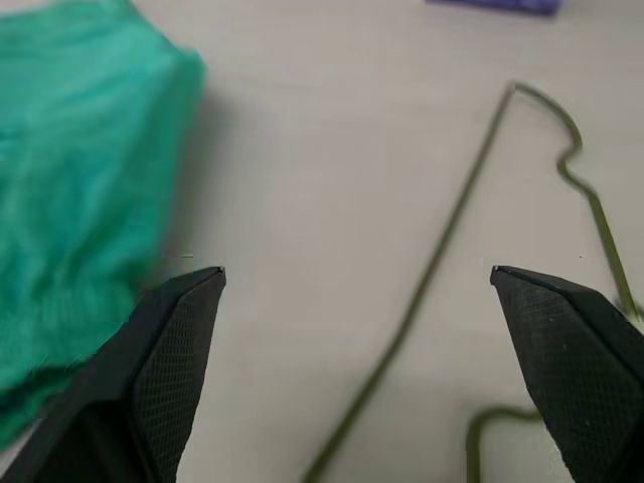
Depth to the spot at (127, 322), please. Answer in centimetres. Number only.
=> 6.8
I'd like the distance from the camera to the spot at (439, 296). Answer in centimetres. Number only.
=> 16.6
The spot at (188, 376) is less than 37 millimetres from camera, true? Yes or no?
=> No
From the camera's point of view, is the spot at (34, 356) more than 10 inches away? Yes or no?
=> No
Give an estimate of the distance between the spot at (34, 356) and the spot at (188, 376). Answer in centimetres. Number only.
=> 8.4
